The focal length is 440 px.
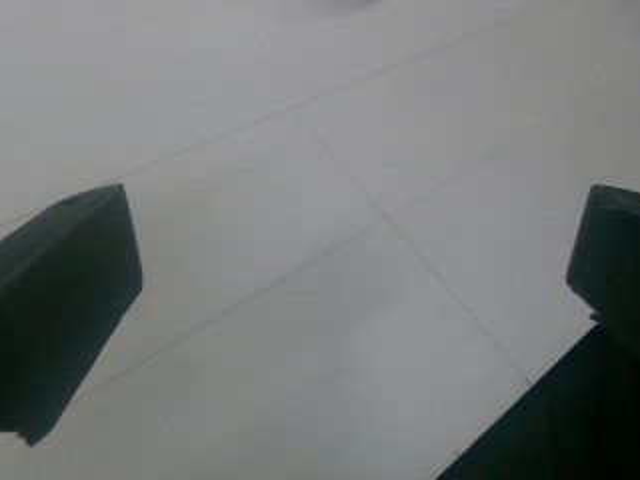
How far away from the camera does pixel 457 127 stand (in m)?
0.279

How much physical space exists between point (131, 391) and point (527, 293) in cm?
19.5

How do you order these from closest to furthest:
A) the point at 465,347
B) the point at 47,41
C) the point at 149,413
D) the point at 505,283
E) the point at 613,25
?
the point at 149,413
the point at 465,347
the point at 505,283
the point at 47,41
the point at 613,25

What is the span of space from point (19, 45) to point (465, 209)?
28.4cm

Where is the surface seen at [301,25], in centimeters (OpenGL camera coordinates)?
(-1.3, 15.3, -30.9)

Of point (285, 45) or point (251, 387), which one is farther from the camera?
point (285, 45)

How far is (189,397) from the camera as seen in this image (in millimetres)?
179

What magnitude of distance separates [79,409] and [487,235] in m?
0.212

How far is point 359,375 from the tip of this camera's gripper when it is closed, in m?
0.108

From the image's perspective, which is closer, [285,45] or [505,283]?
[505,283]

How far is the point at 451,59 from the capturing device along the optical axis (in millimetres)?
313

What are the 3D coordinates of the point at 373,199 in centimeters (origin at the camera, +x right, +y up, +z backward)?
(3.0, 2.3, -24.2)

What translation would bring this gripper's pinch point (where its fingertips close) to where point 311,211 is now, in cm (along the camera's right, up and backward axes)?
(-1.1, 1.1, -12.5)

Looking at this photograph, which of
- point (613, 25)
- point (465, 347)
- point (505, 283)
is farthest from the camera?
point (613, 25)

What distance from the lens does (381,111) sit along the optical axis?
0.277 m

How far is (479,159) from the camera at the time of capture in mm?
268

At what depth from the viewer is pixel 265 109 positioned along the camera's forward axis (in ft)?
0.868

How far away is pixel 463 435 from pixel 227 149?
0.614ft

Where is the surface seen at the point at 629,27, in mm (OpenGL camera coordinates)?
(267, 184, -368)

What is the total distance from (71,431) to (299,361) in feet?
0.304

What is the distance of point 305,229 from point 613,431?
17.4 centimetres

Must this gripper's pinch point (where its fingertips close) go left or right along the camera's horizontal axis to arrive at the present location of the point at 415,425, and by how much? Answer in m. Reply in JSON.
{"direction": "right", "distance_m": 0.035}

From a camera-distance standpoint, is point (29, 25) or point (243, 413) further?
point (29, 25)

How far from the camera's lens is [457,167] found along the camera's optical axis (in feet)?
0.861

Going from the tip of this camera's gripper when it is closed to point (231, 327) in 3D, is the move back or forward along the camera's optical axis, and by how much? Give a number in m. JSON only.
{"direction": "forward", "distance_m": 0.089}

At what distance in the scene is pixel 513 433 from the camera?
0.624ft

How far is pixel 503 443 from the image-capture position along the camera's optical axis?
7.38 inches
